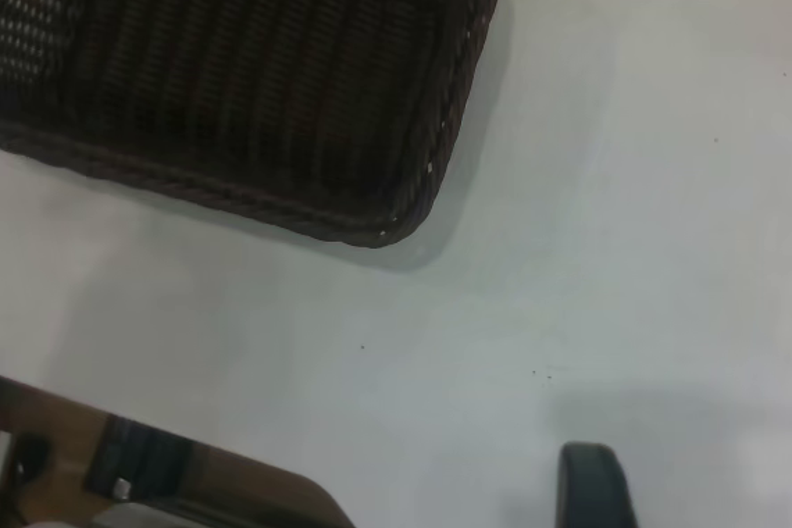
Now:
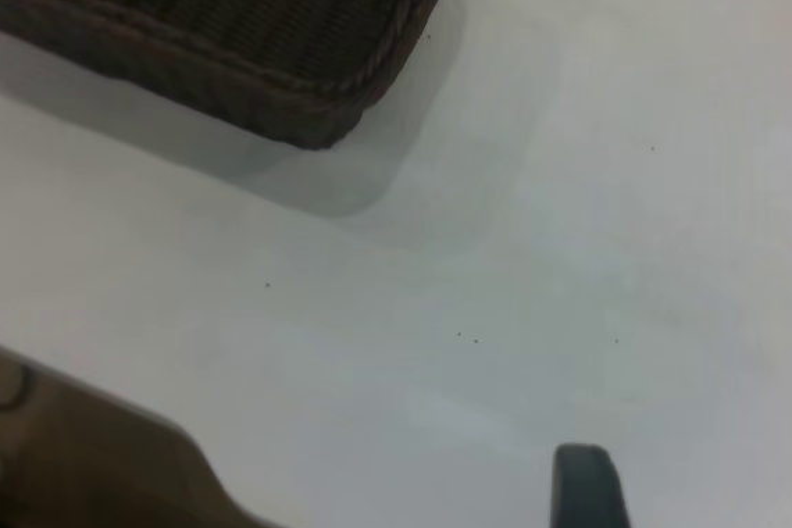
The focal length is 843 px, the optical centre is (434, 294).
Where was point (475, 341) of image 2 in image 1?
[550, 375]
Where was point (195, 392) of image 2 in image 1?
[321, 451]
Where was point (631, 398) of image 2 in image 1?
[697, 413]
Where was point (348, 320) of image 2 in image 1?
[435, 370]
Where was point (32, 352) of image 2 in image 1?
[190, 431]
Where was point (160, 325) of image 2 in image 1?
[283, 396]
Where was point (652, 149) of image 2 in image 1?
[714, 142]
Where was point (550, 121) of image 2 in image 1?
[607, 128]
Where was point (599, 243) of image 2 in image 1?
[662, 259]
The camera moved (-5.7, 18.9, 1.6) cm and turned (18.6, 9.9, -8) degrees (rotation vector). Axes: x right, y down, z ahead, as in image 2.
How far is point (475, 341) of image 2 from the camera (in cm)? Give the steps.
Match in image 1: (550, 375)
Lens distortion: small
Without the rotation = (550, 375) rotated by (-18.6, -9.9, 8) degrees = (373, 675)
Parallax in y = 675 - 341 = 334 px
Pixels from centre = 675 - 294 = 381 px
Depth = (focal length · move down - pixels from centre · move ahead) / parallax = (843 · 18.9 - 381 · 1.6) / 334 = (15932.7 - 609.6) / 334 = 15323.1 / 334 = 45.9 cm
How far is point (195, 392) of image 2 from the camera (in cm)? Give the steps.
Match in image 1: (321, 451)
Lens distortion: small
Without the rotation = (321, 451) rotated by (-18.6, -9.9, 8) degrees = (96, 746)
Parallax in y = 746 - 392 = 354 px
Pixels from centre = 746 - 294 = 452 px
Depth = (focal length · move down - pixels from centre · move ahead) / parallax = (843 · 18.9 - 452 · 1.6) / 354 = (15932.7 - 723.2) / 354 = 15209.5 / 354 = 43.0 cm
